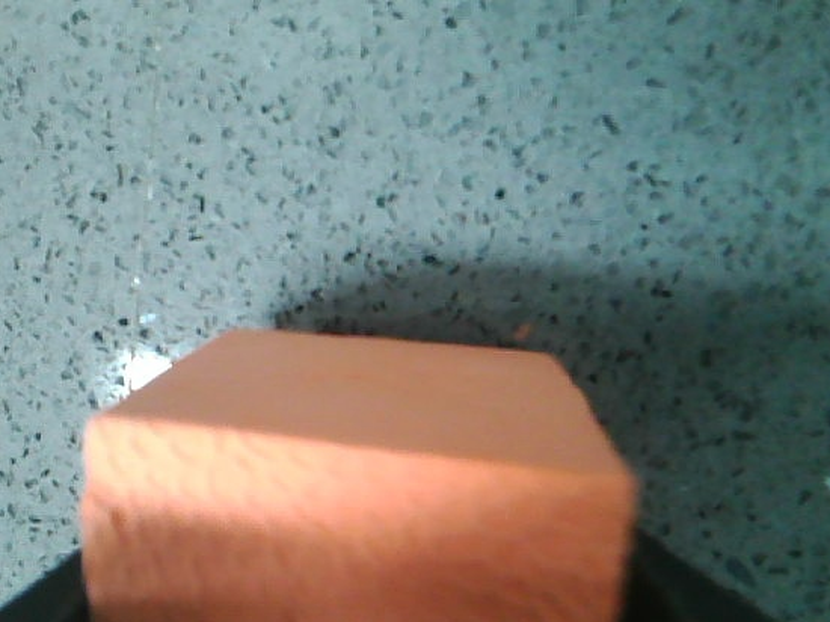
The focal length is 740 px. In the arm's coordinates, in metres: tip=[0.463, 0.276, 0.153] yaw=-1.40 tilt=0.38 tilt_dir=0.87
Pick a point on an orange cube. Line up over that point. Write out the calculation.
Orange cube: at (353, 514)
Spot straight below the gripper: (374, 548)
Offset right in the image: about 0.006 m (measured parallel to the ground, though from here the point appears left of the landing spot)
Offset up in the image: about 0.015 m
Image right, in the arm's axes = (cos(yaw), sin(yaw)) = (cos(-1.40), sin(-1.40)) = (0.170, -0.985)
Image up, in the arm's axes = (-sin(yaw), cos(yaw)) = (0.985, 0.170)
Move = offset right * image right + offset up * image up = 0.006 * (0.170, -0.985) + 0.015 * (0.985, 0.170) = (0.016, -0.003) m
New position = tip + move = (0.463, 0.276) + (0.016, -0.003) = (0.479, 0.273) m
Length of the move = sqrt(0.016^2 + (-0.003)^2) = 0.016 m
Lined up to begin with (within 0.02 m)? 0.016 < 0.02, so yes
